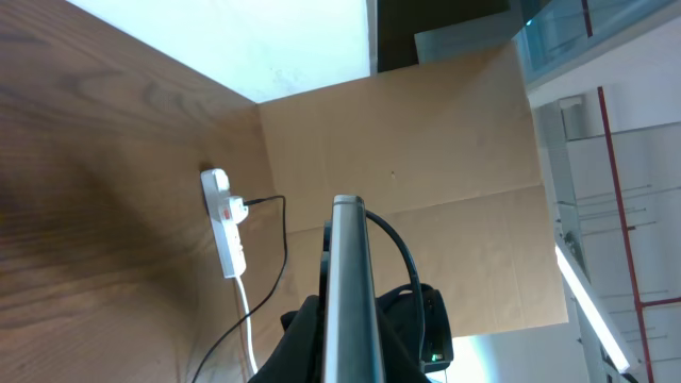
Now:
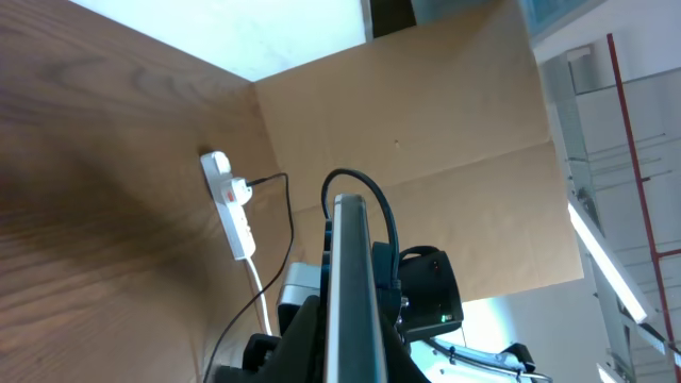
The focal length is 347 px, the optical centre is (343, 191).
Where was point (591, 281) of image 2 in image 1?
[575, 326]
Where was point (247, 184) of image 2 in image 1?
[244, 203]
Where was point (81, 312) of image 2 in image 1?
[69, 320]
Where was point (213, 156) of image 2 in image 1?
[213, 173]
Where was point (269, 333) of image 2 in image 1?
[252, 359]
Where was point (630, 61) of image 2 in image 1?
[619, 113]
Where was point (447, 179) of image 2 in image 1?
[439, 213]
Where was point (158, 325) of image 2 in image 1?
[142, 339]
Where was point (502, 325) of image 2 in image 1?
[485, 367]
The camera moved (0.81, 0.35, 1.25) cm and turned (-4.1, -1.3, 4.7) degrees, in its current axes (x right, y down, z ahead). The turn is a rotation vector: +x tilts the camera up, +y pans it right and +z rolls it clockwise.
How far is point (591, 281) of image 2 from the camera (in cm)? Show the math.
Same point in image 1: (575, 326)
Lens distortion: small
With the camera's turn undone = (575, 326) rotated by (4.1, 1.3, -4.7) degrees = (590, 281)
Parallax in x = 590 - 591 = -1 px, too small to triangulate
Depth ≈ 320.1 cm
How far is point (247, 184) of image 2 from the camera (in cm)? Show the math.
Same point in image 1: (244, 203)
Lens distortion: small
With the camera's turn undone = (244, 203) rotated by (4.1, 1.3, -4.7) degrees = (253, 186)
Parallax in x = 253 - 247 = 6 px, too small to triangulate
Depth ≈ 63.7 cm
